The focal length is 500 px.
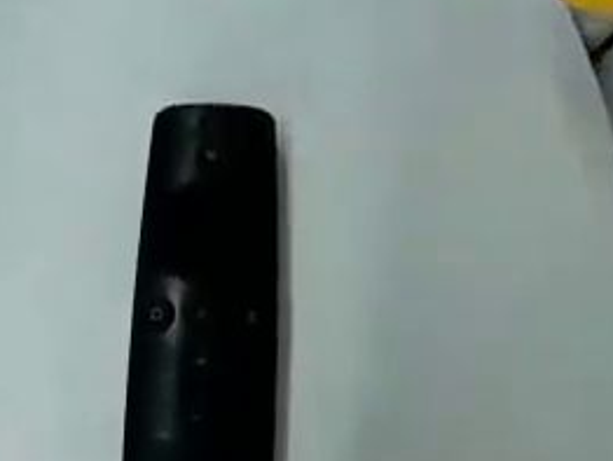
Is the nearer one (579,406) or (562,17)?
(579,406)

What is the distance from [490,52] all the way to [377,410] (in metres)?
0.165

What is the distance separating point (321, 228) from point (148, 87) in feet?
0.263

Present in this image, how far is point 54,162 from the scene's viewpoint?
0.151m

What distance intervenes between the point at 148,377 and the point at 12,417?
0.052 m

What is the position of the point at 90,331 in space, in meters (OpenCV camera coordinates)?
(-0.062, 0.028, 0.131)

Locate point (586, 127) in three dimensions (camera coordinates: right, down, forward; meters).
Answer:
(0.130, -0.053, 0.200)

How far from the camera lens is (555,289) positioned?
163mm

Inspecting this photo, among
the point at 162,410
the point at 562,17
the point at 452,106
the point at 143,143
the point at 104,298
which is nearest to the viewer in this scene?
the point at 162,410

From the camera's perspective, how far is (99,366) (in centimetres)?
12.7

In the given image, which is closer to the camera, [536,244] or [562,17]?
[536,244]

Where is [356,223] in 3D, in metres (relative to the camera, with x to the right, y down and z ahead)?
(0.016, -0.002, 0.158)

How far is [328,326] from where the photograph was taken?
0.469 ft

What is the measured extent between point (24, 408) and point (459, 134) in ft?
0.577

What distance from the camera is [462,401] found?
141 millimetres

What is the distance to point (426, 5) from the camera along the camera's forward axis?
21.2cm

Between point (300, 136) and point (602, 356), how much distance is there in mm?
134

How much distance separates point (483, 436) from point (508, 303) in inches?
1.76

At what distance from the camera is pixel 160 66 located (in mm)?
173

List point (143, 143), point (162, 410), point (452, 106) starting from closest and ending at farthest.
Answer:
point (162, 410) < point (143, 143) < point (452, 106)

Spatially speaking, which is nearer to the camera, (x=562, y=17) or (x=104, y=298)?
(x=104, y=298)

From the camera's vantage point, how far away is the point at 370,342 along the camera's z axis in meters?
0.143

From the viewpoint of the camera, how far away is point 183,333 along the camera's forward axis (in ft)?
0.362
